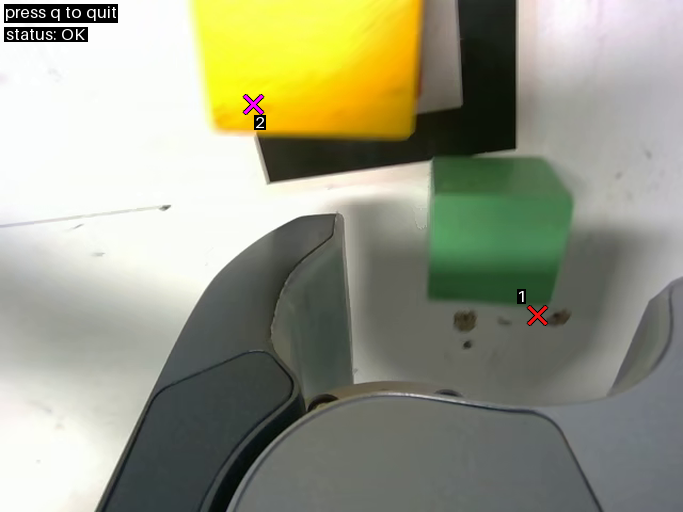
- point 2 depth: 7.9 cm
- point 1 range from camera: 18.4 cm
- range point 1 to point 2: 15.8 cm
